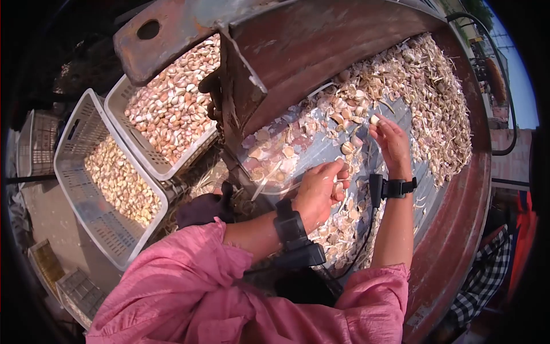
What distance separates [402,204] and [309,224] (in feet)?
0.638

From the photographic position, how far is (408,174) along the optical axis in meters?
0.264

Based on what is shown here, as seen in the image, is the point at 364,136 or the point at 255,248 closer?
the point at 255,248

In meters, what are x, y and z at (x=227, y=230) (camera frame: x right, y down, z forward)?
(-0.067, 0.082, 0.229)

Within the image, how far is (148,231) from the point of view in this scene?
36.6 centimetres

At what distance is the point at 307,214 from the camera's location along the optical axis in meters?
0.224

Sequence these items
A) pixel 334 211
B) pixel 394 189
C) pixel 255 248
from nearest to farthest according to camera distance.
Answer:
pixel 255 248, pixel 394 189, pixel 334 211

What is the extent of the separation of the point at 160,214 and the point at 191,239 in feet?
0.791

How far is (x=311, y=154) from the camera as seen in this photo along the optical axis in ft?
1.104

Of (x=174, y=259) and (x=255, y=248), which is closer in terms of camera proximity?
(x=174, y=259)

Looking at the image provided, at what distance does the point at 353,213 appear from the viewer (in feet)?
1.187

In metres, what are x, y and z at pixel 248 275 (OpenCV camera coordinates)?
(-0.100, 0.390, 0.575)

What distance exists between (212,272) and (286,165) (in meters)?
0.211

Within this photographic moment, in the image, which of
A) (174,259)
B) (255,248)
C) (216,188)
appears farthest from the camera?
(216,188)

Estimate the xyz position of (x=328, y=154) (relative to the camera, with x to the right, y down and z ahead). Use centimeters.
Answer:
(10.7, -3.4, 34.5)

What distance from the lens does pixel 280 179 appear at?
31.7 centimetres

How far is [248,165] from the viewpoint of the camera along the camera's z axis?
0.995ft

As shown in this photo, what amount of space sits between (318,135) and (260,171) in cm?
13.9

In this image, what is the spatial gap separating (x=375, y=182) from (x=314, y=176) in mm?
157

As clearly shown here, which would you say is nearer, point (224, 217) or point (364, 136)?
point (224, 217)

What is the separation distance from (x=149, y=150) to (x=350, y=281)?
2.080 feet

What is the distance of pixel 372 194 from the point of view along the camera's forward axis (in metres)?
0.323

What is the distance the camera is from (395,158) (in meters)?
0.280
